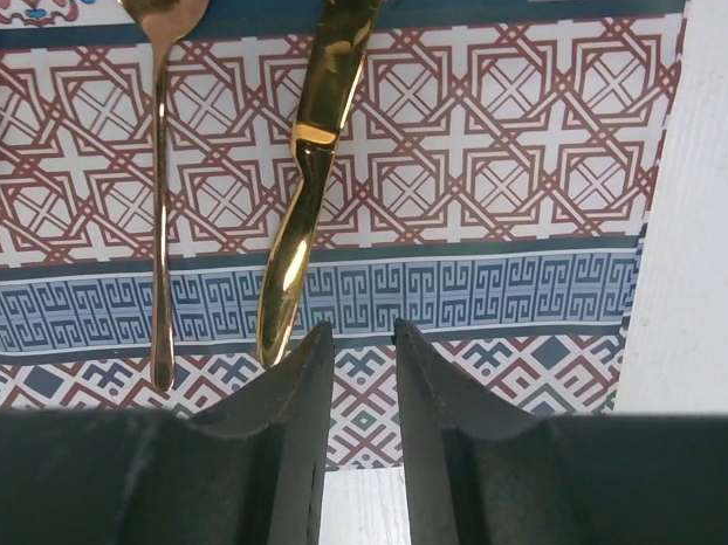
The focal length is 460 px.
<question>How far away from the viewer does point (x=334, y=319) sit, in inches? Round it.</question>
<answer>8</answer>
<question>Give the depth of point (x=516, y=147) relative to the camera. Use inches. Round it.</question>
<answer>7</answer>
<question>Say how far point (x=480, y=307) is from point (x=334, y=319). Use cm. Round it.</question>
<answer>7</answer>
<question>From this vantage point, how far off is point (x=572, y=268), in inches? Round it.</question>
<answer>8</answer>
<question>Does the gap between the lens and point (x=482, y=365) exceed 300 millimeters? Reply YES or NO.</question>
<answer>NO.</answer>
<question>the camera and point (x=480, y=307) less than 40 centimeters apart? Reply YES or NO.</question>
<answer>YES.</answer>
